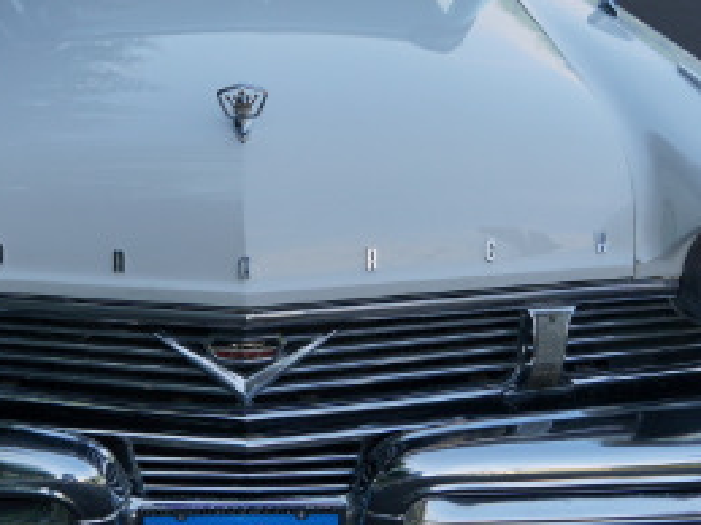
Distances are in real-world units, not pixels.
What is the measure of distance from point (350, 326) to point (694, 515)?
2.31 feet

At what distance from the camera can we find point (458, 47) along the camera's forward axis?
2680mm

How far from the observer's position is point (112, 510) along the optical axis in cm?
207

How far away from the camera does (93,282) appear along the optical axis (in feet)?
6.72

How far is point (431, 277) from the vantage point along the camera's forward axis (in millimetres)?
2105

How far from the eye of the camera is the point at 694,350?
236cm

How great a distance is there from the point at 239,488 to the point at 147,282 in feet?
1.35

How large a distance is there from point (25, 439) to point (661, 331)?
1.19 meters

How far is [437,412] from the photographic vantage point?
7.33 ft

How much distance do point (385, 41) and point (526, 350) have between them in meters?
0.82

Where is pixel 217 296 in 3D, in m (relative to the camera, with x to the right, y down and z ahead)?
(-0.23, 0.06, 2.03)

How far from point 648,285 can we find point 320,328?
61 cm

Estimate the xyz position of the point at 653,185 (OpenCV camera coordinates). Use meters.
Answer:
(0.56, -0.14, 2.28)

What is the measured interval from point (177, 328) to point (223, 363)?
0.10 m

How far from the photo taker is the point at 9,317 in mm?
2126

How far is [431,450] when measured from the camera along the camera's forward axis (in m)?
2.12

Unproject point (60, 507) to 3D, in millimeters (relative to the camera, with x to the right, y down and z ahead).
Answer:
(-501, 423, 2054)

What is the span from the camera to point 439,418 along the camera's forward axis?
7.33ft
